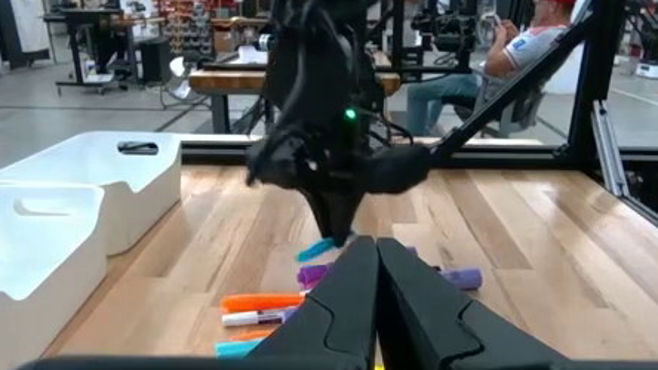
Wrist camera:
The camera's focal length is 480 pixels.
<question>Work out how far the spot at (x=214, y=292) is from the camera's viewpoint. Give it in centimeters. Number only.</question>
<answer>43.9</answer>
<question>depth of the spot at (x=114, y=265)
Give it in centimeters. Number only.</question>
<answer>48.1</answer>
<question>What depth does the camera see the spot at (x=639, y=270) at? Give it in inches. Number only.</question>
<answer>18.4</answer>
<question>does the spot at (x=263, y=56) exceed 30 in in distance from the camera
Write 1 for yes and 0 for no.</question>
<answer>1</answer>
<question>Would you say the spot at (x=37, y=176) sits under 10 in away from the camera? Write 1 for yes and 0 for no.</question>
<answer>0</answer>
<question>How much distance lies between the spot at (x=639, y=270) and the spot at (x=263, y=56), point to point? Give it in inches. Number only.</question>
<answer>69.9</answer>
